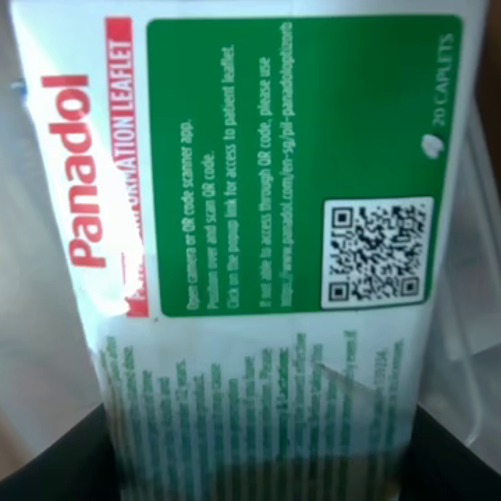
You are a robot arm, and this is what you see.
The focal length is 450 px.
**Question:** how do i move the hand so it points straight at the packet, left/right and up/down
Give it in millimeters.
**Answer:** To line the gripper up with the packet, it should move 1 mm left and 62 mm up.

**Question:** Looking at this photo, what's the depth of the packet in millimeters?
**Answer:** The packet lies at roughly 56 mm from the camera.

